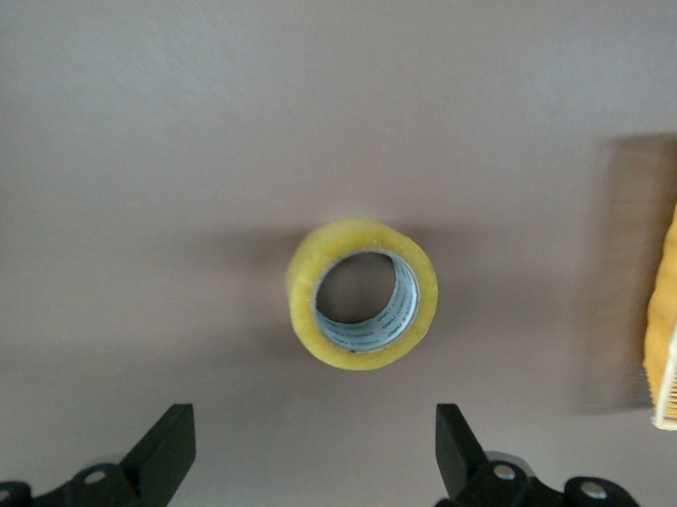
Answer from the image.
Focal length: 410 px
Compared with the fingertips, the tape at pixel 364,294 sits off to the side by 2.9 cm to the right.
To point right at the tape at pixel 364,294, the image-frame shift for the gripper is up.
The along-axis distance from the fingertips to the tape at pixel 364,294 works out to 18.3 cm.
